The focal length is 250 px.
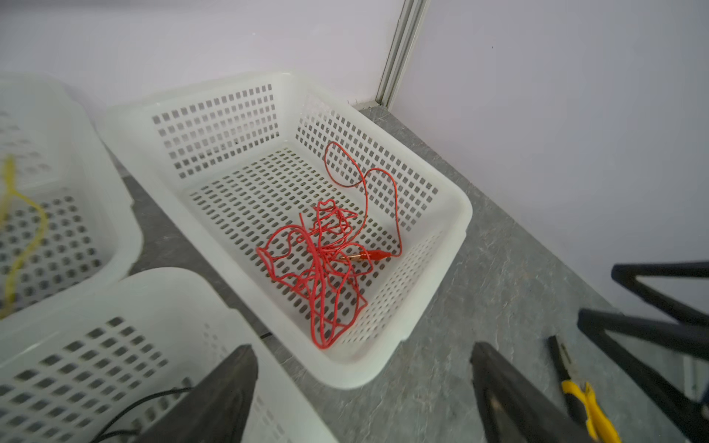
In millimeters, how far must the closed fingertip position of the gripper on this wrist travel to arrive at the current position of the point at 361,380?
92

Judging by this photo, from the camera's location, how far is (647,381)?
0.494 feet

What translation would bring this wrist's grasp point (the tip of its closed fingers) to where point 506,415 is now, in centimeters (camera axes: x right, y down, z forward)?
(4.4, 0.4, -2.0)

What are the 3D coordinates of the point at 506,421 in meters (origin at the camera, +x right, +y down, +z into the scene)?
(0.045, 0.058, 0.075)

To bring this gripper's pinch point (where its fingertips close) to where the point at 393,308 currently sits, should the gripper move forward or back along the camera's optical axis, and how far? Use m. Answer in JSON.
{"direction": "forward", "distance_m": 0.132}

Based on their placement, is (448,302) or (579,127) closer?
(448,302)

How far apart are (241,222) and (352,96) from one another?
409mm

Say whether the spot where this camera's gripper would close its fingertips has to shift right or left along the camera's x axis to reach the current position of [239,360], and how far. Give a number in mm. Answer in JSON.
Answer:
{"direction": "left", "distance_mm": 39}

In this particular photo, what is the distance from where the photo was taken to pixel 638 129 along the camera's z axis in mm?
375

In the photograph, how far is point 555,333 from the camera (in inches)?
14.12

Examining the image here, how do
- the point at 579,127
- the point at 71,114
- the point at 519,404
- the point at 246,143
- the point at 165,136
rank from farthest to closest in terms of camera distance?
the point at 579,127, the point at 246,143, the point at 165,136, the point at 71,114, the point at 519,404

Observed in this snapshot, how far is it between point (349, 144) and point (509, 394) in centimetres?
34.8

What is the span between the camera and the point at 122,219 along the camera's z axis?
190 mm

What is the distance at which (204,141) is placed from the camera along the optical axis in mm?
330

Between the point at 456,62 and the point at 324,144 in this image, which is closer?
the point at 324,144

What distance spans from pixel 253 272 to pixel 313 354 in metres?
0.156

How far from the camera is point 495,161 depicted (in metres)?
0.533

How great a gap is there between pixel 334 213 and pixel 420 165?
0.453ft

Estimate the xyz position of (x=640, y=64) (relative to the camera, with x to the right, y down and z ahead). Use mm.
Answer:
(396, -202, 350)

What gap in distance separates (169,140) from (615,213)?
68.6 cm

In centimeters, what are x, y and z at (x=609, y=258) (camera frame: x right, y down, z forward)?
(46.3, 7.0, 46.0)

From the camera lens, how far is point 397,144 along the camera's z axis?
1.120ft

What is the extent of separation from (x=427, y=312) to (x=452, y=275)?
76mm

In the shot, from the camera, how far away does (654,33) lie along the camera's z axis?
331 millimetres

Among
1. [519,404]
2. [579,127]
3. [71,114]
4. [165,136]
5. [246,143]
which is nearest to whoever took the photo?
[519,404]

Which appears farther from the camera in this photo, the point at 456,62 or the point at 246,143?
the point at 456,62

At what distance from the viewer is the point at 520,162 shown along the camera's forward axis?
1.639ft
